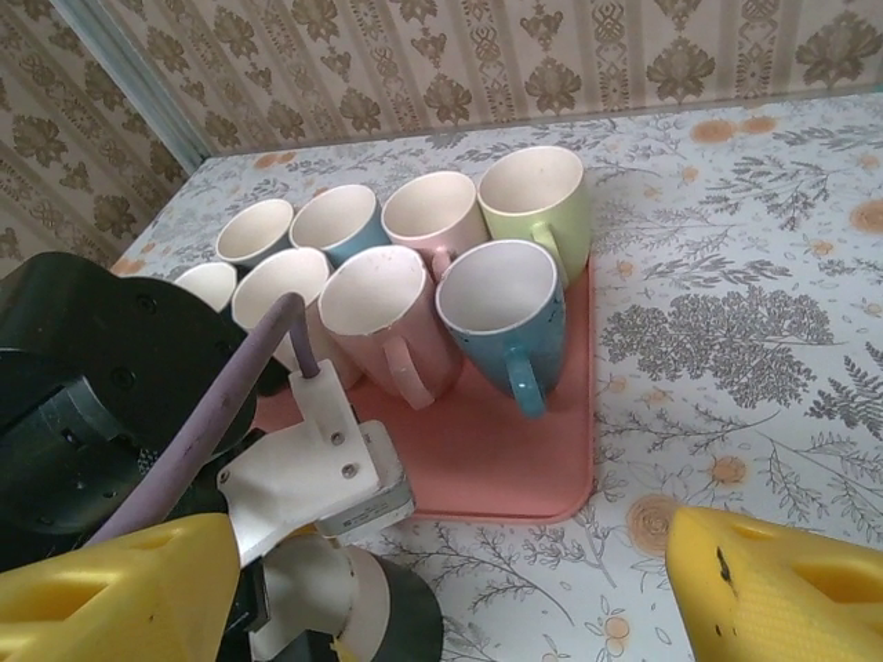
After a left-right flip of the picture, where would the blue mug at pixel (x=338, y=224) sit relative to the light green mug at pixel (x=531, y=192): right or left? right
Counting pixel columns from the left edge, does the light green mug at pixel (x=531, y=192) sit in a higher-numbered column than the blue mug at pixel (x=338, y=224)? yes
